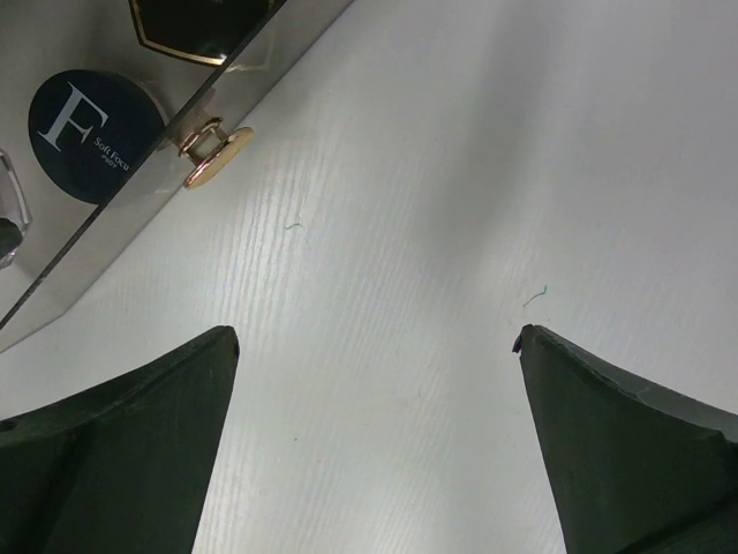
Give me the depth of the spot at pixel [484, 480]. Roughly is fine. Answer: 31 cm
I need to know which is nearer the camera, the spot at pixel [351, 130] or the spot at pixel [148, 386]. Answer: the spot at pixel [148, 386]
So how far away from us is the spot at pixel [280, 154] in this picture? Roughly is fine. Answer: 26 cm
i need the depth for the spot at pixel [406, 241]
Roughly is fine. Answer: 27 cm
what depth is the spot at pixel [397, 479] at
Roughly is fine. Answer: 31 cm
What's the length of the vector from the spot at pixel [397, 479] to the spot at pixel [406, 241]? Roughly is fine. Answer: 15 cm
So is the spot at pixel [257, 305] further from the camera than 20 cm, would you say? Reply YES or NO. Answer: YES
